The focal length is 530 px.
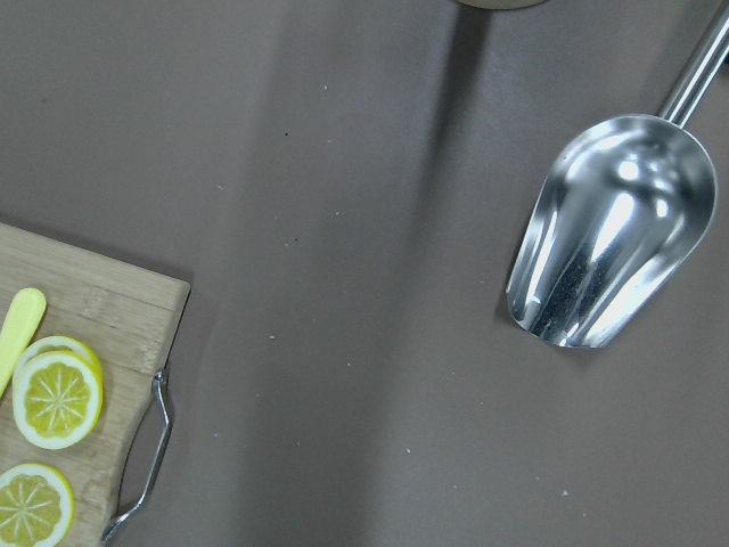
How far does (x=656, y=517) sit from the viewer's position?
0.334 metres

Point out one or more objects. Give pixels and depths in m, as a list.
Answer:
- metal scoop (611, 233): 0.327 m

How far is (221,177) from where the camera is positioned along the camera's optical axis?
0.374 metres

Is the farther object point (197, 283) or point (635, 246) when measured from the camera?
point (197, 283)

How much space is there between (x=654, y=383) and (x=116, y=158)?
0.400 meters

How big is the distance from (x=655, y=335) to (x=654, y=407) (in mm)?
46

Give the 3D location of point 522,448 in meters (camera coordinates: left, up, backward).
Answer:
(-0.102, -0.115, -0.343)

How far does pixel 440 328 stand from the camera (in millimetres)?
354

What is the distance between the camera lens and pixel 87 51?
390 millimetres

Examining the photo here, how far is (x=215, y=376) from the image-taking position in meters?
0.360

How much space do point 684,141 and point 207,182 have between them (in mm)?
307

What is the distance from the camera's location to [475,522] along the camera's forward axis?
0.340m

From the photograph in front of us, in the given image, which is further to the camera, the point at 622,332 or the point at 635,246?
the point at 622,332

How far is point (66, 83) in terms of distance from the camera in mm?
389

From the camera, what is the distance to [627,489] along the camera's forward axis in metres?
0.336

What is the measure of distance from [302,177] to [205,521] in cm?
24.2

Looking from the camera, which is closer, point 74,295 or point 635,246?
point 635,246

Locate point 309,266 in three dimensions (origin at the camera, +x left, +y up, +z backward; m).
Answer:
(0.039, 0.004, -0.364)
